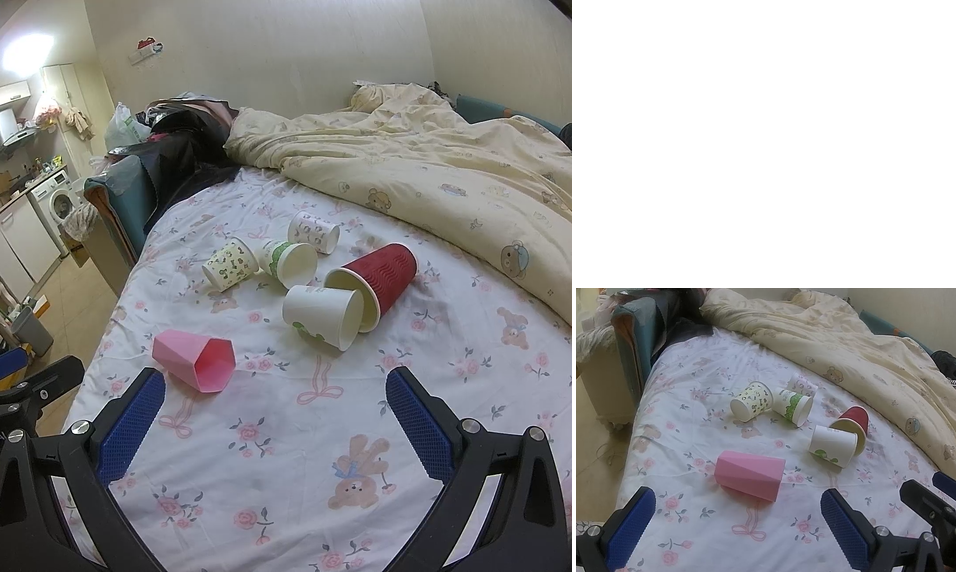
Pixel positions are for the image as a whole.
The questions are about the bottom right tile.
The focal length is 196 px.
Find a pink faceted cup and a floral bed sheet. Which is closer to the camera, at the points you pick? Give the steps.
Pink faceted cup: pixel (748, 475), depth ≈ 26.1 cm
Floral bed sheet: pixel (736, 547), depth ≈ 22.8 cm
Compare the depths: 22.8 < 26.1
Closer: floral bed sheet
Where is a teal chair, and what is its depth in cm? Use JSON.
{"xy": [635, 335], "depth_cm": 39.9}
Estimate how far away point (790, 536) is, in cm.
24.6
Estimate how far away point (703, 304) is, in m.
0.93
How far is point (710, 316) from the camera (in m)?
0.88
